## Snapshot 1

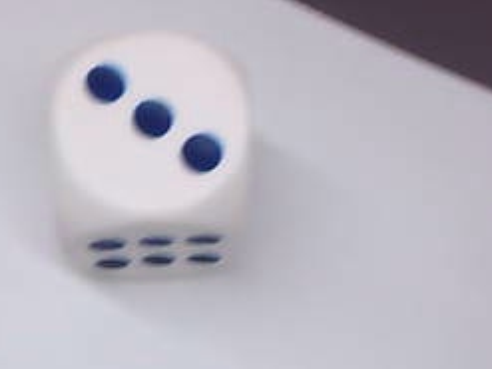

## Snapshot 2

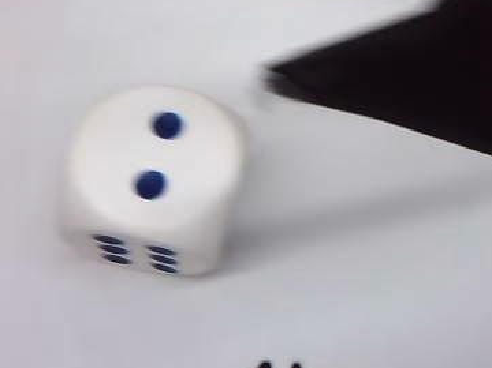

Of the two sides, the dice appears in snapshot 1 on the left.
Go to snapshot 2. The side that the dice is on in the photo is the left.
